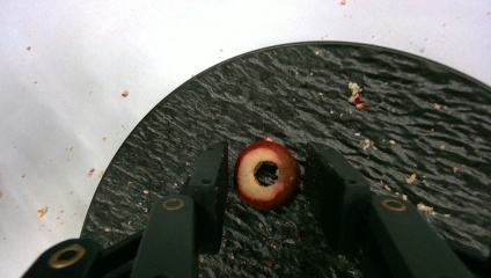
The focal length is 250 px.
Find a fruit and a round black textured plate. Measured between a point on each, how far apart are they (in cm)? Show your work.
Fruit: pixel (266, 197), depth ~ 10.2 cm
Round black textured plate: pixel (273, 94), depth ~ 12.0 cm
Gap across the image ~ 4.5 cm
Depth gap = 12.0 - 10.2 = 1.8 cm
Distance = sqrt(gap across the image**2 + depth gap**2) = sqrt(4.5**2 + 1.8**2) = 4.8 cm
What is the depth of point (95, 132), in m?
0.164
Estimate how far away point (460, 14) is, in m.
0.124
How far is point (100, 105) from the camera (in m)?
0.168
